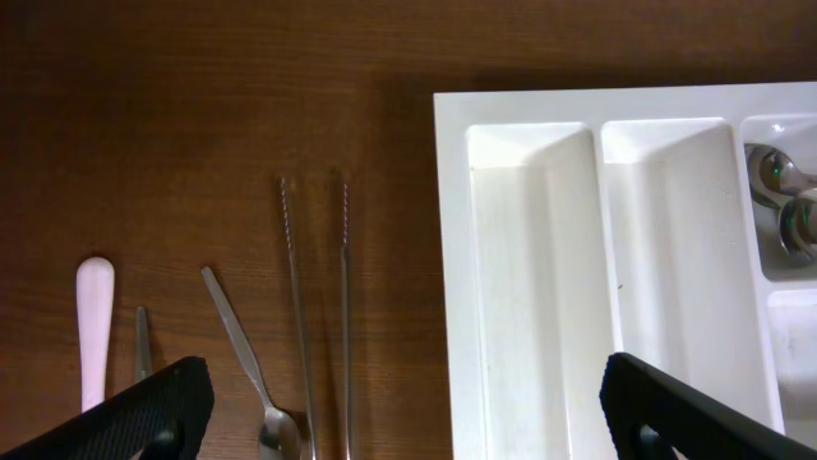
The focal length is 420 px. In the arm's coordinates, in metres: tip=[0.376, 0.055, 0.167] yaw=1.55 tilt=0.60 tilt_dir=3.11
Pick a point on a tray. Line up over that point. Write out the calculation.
Tray: at (600, 266)
Spot straight below the gripper: (407, 321)
Offset right in the image: about 0.107 m
Offset up in the image: about 0.034 m
Image right, in the arm's axes = (cos(yaw), sin(yaw)) = (cos(1.55), sin(1.55)) = (0.021, 1.000)
Image up, in the arm's axes = (-sin(yaw), cos(yaw)) = (-1.000, 0.021)
Move = offset right * image right + offset up * image up = 0.107 * (0.021, 1.000) + 0.034 * (-1.000, 0.021) = (-0.032, 0.108) m
Target = tip + move = (0.376, 0.055) + (-0.032, 0.108) = (0.344, 0.163) m
Distance to move = sqrt((-0.032)^2 + 0.108^2) = 0.113 m
Lined up to begin with (within 0.02 m)? 0.113 >= 0.02, so no
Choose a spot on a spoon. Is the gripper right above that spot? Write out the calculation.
Spoon: at (779, 180)
Spot straight below the gripper: (407, 321)
Offset right in the image: about 0.238 m
Offset up in the image: about 0.091 m
Image right, in the arm's axes = (cos(yaw), sin(yaw)) = (cos(1.55), sin(1.55)) = (0.021, 1.000)
Image up, in the arm's axes = (-sin(yaw), cos(yaw)) = (-1.000, 0.021)
Move = offset right * image right + offset up * image up = 0.238 * (0.021, 1.000) + 0.091 * (-1.000, 0.021) = (-0.086, 0.240) m
Target = tip + move = (0.376, 0.055) + (-0.086, 0.240) = (0.290, 0.295) m
Distance to move = sqrt((-0.086)^2 + 0.240^2) = 0.255 m
Lined up (within 0.02 m)? 0.255 >= 0.02, so no
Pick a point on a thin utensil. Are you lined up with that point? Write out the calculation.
Thin utensil: at (285, 192)
Spot straight below the gripper: (407, 321)
Offset right in the image: about -0.082 m
Offset up in the image: about 0.084 m
Image right, in the arm's axes = (cos(yaw), sin(yaw)) = (cos(1.55), sin(1.55)) = (0.021, 1.000)
Image up, in the arm's axes = (-sin(yaw), cos(yaw)) = (-1.000, 0.021)
Move = offset right * image right + offset up * image up = -0.082 * (0.021, 1.000) + 0.084 * (-1.000, 0.021) = (-0.086, -0.080) m
Target = tip + move = (0.376, 0.055) + (-0.086, -0.080) = (0.290, -0.025) m
Distance to move = sqrt((-0.086)^2 + (-0.080)^2) = 0.117 m
Lined up (within 0.02 m)? 0.117 >= 0.02, so no
